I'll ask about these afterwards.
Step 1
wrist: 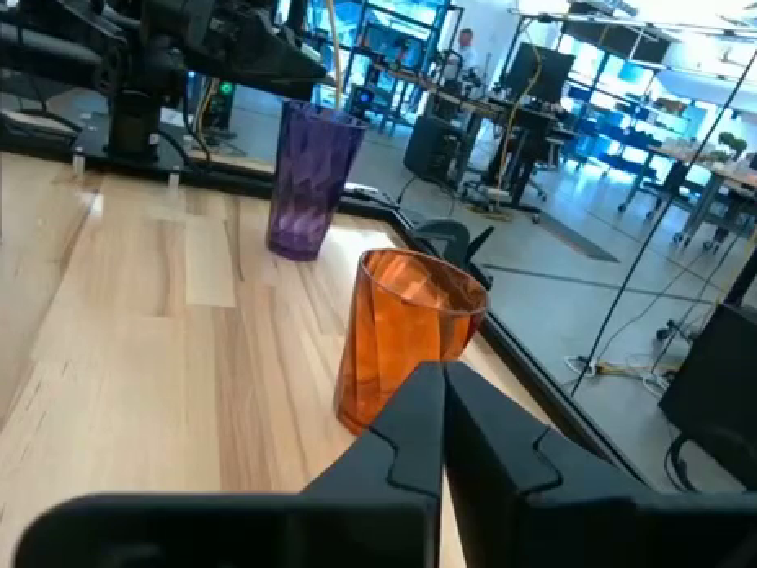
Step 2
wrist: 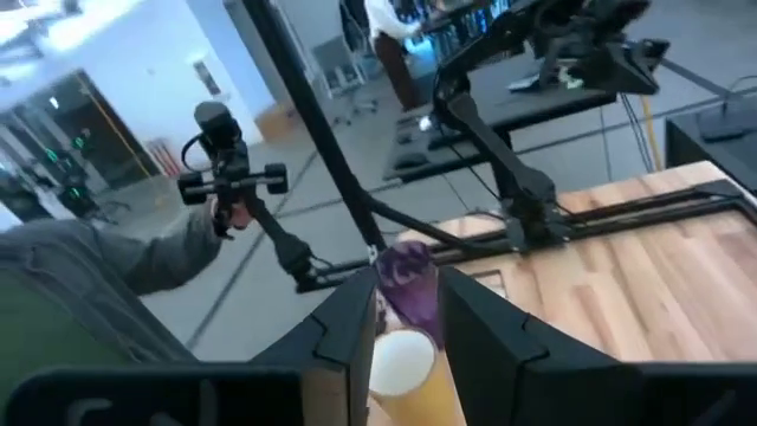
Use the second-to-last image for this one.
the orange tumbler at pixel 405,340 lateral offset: left 0.3 inches
